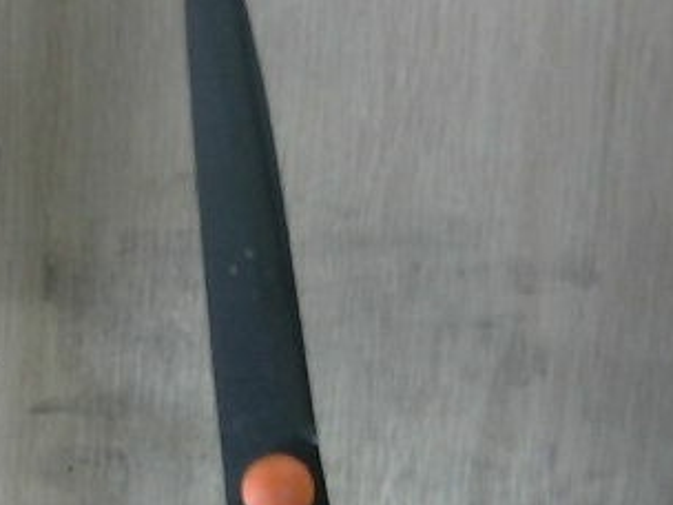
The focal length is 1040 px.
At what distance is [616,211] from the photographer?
0.23 meters

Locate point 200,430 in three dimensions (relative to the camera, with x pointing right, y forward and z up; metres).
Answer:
(-0.031, 0.234, -0.041)

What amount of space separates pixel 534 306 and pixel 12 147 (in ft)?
0.40

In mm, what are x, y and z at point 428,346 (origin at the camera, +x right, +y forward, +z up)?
(20, 235, -21)

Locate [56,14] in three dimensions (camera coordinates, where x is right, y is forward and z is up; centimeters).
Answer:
(-6.3, 23.2, 5.3)

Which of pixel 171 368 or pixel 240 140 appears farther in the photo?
pixel 171 368

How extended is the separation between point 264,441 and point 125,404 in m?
0.10

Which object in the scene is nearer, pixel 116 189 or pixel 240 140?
pixel 240 140

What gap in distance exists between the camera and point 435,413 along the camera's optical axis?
23.5 cm

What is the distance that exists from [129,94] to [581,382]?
11.9 cm

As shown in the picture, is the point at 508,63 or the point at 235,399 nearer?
the point at 235,399

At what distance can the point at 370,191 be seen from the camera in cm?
23.4

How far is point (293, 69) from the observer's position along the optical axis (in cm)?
23.4

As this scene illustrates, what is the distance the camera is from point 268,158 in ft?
0.47

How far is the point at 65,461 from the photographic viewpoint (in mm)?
232

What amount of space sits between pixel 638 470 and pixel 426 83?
0.10 m

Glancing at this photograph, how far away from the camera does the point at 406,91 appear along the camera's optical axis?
23.4cm

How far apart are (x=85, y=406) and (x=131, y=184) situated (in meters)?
0.05

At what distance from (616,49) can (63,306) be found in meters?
0.13

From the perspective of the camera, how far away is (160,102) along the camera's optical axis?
23.3 centimetres

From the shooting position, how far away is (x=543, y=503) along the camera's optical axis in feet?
0.77
